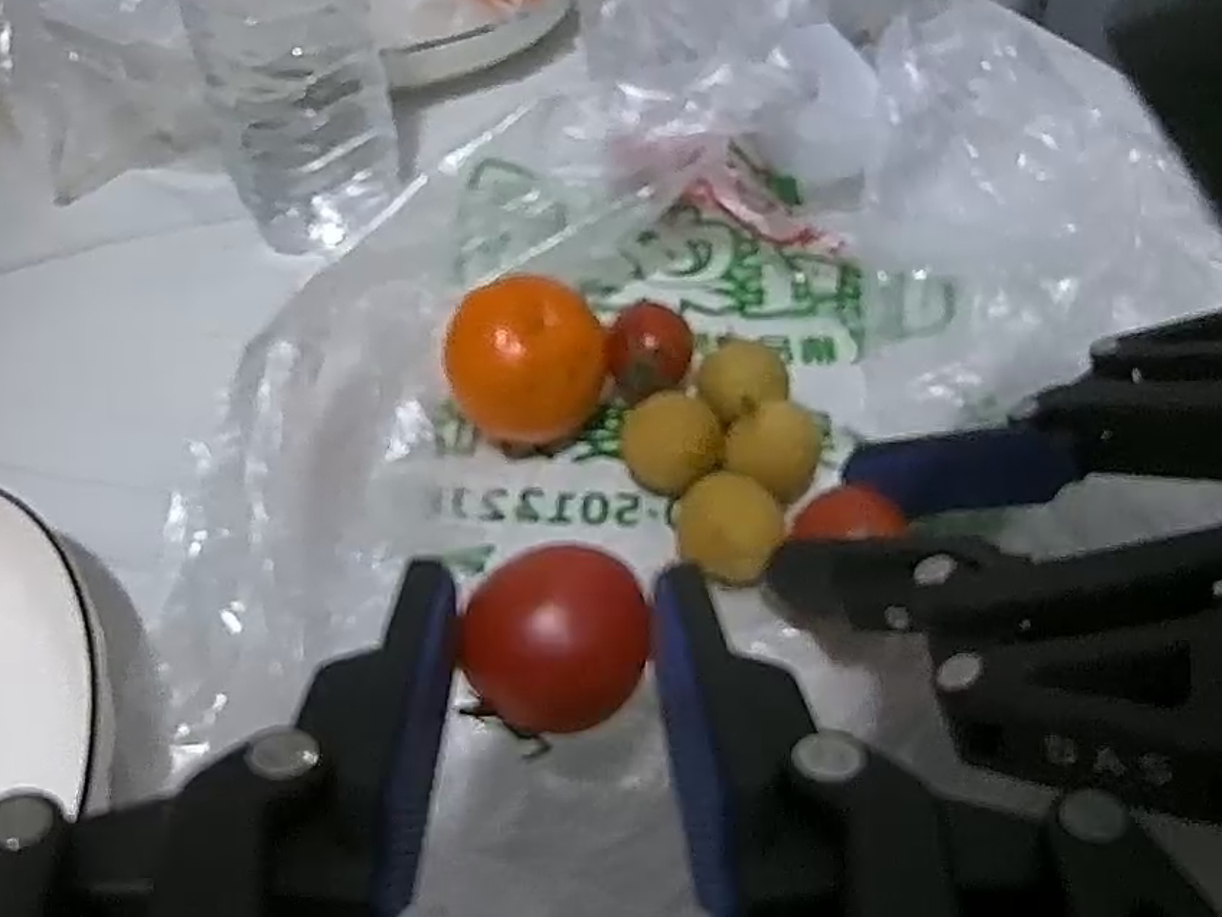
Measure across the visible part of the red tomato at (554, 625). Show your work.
Real size ≈ 2.7 cm
Opposite edges: (554, 545), (554, 736)
Size in pixels = 736 - 545 = 191 px
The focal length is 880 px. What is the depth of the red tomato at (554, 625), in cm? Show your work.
Distance = focal length * real size / size in pixels = 880 * 2.7 / 191 = 12.4 cm
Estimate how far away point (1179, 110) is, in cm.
6.7
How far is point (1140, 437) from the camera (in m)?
0.15
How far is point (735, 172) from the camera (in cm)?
27.7
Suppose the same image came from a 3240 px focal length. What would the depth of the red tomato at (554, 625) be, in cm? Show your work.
Distance = focal length * real size / size in pixels = 3240 * 2.7 / 191 = 45.8 cm
